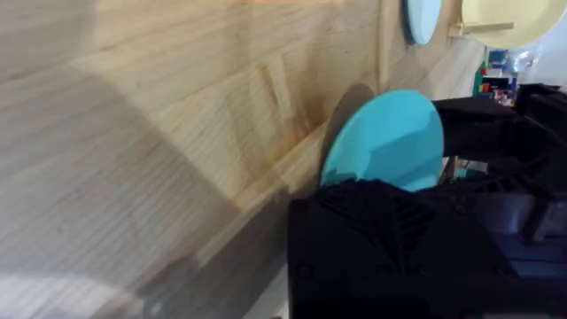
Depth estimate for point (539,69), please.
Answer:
203.6 centimeters
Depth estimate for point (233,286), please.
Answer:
14.2 centimeters
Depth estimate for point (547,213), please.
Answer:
18.2 centimeters
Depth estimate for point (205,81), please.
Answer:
10.9 centimeters
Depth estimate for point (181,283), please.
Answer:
11.6 centimeters
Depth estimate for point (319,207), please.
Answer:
15.8 centimeters
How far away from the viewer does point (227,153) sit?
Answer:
12.4 centimeters
